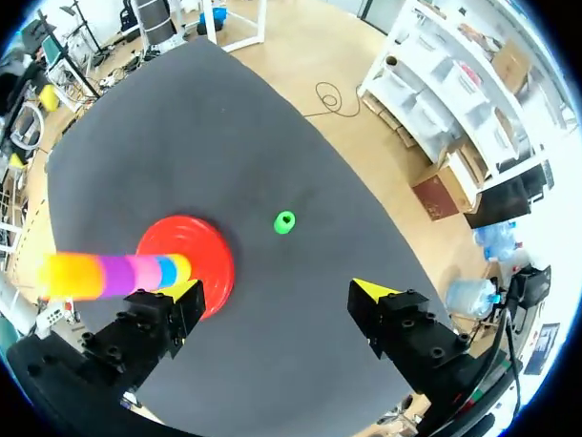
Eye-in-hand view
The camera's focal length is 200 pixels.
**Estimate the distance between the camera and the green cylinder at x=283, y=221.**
0.272 meters.

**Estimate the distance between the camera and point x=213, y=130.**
0.333 meters.

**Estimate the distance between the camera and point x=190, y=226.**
0.276 meters.

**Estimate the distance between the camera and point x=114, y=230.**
0.275 meters.

